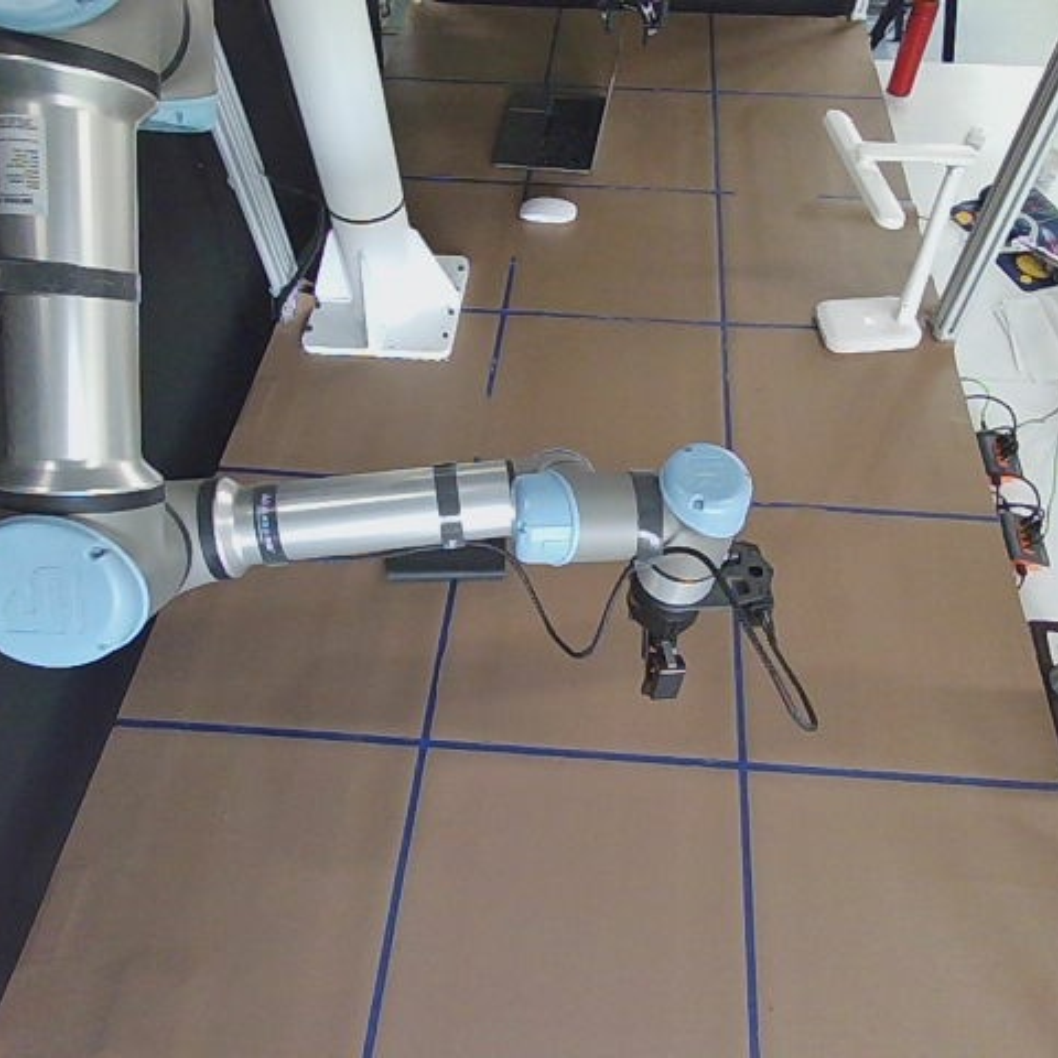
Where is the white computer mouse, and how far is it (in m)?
(547, 210), 1.630 m
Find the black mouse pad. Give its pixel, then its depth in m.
(441, 563), 1.151 m
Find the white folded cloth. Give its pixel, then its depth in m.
(1037, 338), 1.584 m
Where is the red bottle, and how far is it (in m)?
(918, 31), 1.994 m
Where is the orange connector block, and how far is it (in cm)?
(1019, 514), 129.8 cm
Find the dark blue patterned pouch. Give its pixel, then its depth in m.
(1034, 223), 1.759 m
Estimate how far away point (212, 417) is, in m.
1.445
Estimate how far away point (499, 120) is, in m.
1.852
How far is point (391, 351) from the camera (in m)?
1.412
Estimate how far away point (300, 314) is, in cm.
146.0
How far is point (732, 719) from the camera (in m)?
1.040
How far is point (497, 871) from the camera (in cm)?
93.5
